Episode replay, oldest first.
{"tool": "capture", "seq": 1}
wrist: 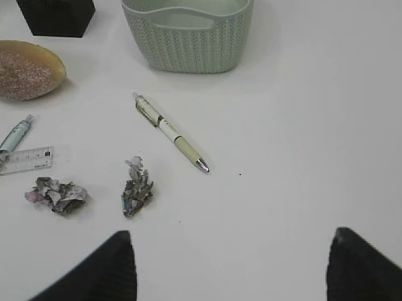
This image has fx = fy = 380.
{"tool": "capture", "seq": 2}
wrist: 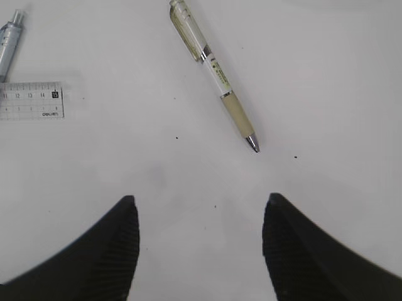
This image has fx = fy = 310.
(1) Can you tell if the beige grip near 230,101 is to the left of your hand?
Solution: No.
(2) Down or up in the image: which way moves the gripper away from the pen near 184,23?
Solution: Down.
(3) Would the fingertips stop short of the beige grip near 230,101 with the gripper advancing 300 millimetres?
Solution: No.
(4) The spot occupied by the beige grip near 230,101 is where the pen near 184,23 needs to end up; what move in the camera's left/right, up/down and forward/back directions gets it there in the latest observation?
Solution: 36 millimetres to the right, 59 millimetres down, 7 millimetres forward.
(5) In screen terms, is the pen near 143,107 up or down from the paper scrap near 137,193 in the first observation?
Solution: Up.
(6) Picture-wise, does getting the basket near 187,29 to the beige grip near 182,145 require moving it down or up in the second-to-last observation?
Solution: Down.
